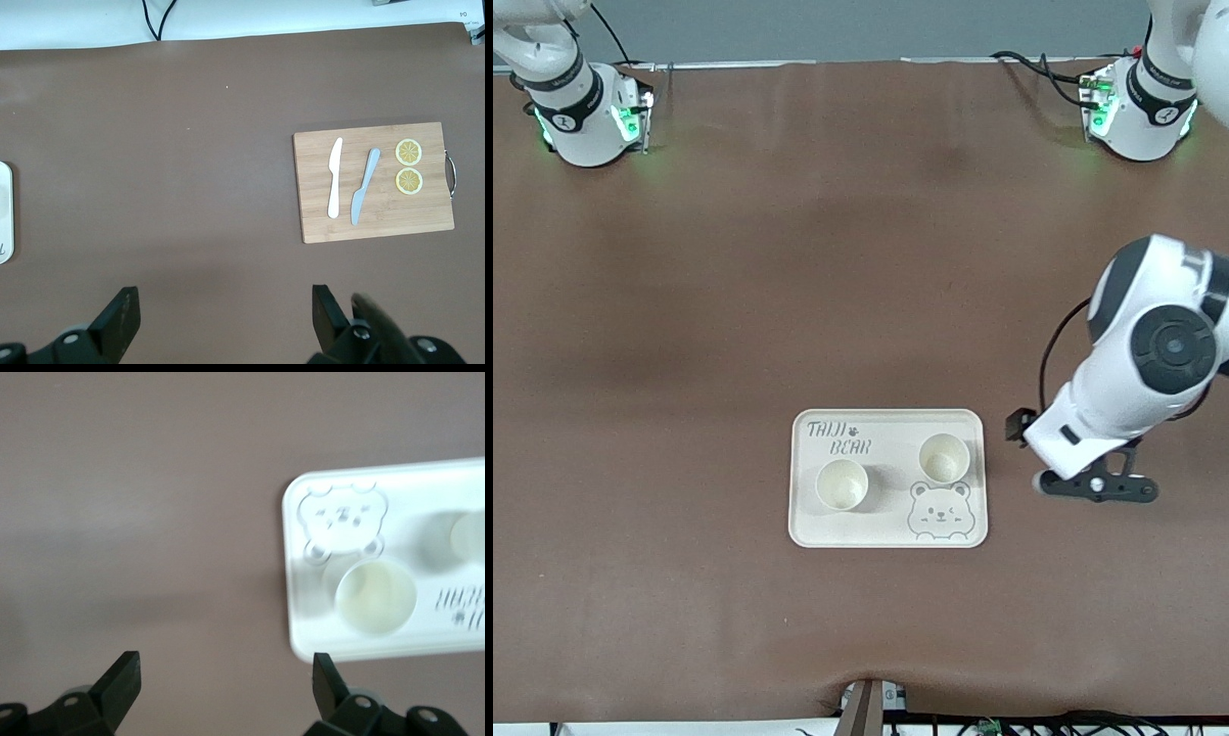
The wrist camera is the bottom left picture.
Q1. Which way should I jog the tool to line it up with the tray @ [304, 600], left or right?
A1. Right.

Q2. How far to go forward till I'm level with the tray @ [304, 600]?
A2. 18.6 cm.

